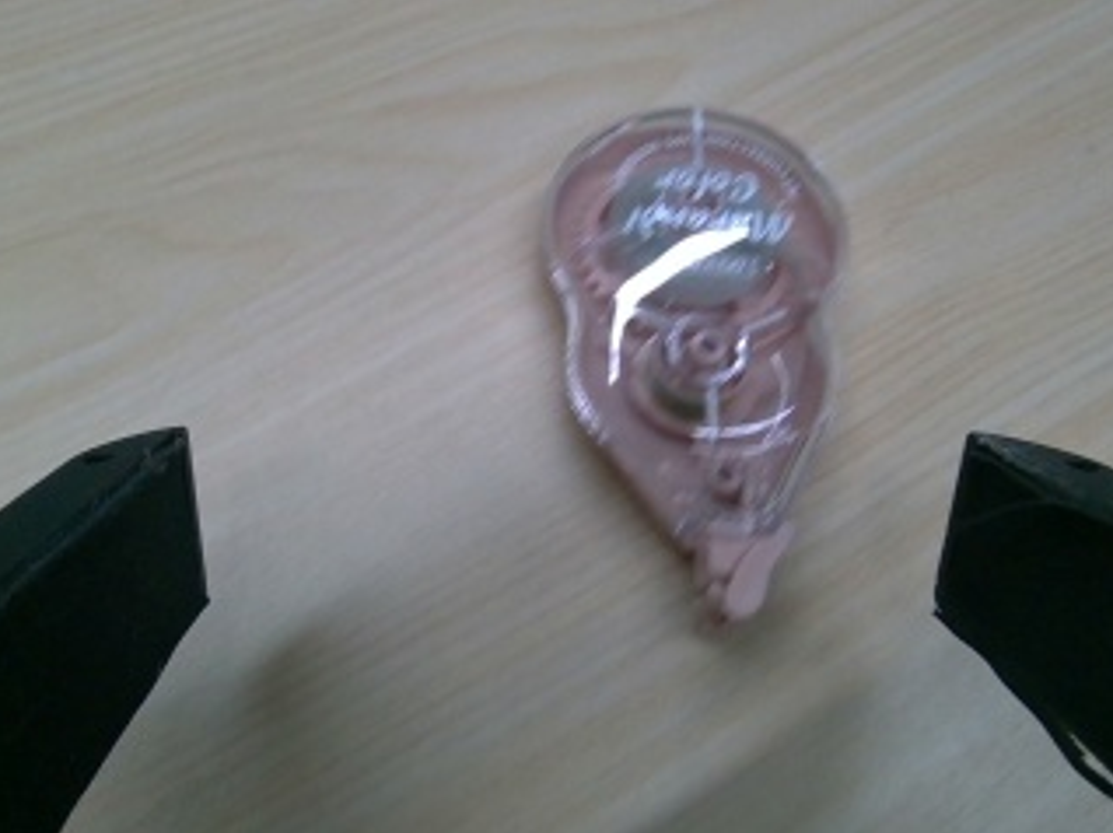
distance from camera to the pink correction tape dispenser seen at [694, 211]? I need it in cm. Round it.
Answer: 13
To grasp the pink correction tape dispenser seen at [694, 211], what opening width is needed? I need it in cm. Round it.
Answer: 4
